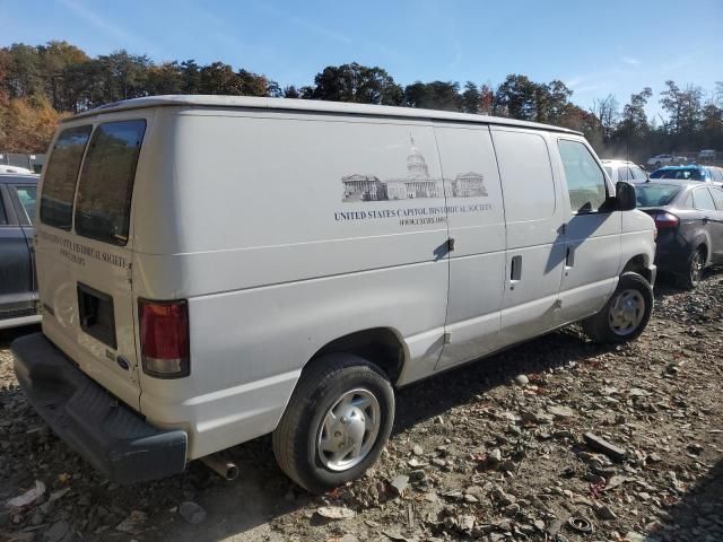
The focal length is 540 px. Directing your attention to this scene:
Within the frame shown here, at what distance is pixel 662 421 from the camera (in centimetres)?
409

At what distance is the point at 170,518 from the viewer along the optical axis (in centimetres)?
290

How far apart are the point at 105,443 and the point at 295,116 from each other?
1.76m

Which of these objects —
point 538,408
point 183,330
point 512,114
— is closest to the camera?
point 183,330

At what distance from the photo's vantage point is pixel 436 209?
3344mm

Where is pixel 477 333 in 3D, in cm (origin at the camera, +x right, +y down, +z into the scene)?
(81, 44, 380)

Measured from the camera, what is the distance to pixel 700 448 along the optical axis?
12.2ft

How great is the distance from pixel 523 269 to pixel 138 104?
2799 mm

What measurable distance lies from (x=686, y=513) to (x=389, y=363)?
1.89m

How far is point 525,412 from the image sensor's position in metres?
4.14

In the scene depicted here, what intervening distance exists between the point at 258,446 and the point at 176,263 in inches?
69.1

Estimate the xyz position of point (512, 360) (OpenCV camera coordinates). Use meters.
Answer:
(1.44, 0.86, 5.19)

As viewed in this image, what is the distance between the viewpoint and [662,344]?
5.77 m

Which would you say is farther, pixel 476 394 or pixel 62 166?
pixel 476 394

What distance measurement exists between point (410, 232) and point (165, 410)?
164 centimetres

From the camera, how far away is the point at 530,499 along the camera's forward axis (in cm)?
312

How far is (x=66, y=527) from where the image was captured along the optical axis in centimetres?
281

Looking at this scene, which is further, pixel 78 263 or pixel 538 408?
pixel 538 408

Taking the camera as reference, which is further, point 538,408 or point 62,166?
point 538,408

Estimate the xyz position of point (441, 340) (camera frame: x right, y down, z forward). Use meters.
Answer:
(0.52, 0.45, 3.53)

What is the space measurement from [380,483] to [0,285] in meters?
3.96

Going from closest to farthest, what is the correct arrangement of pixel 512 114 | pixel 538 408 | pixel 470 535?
pixel 470 535
pixel 538 408
pixel 512 114

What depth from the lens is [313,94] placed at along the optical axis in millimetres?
57000
